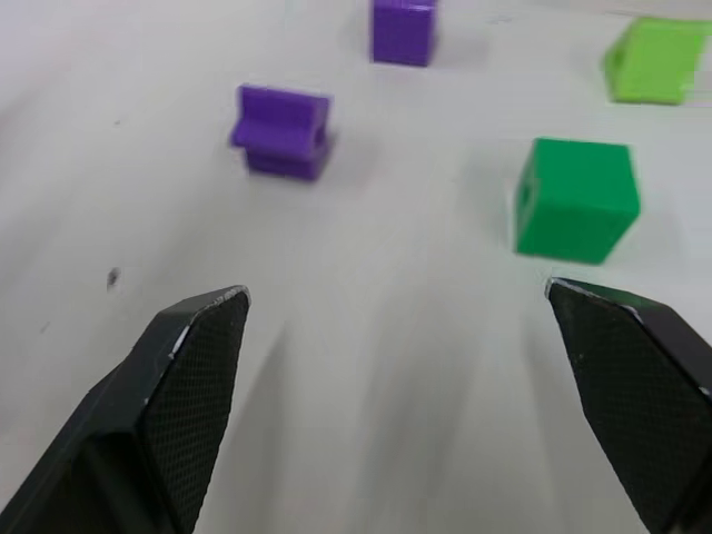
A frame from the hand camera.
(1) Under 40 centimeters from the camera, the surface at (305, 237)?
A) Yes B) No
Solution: A
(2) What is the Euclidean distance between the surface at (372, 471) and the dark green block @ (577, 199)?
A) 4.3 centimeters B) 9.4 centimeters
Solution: B
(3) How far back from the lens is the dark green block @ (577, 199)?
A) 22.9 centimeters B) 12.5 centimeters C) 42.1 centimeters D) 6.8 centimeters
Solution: B
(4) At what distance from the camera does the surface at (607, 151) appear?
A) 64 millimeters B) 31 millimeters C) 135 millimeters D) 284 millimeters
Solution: C
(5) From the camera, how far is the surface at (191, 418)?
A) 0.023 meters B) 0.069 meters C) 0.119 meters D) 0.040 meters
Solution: B
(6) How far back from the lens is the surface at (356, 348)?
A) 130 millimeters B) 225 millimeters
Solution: A
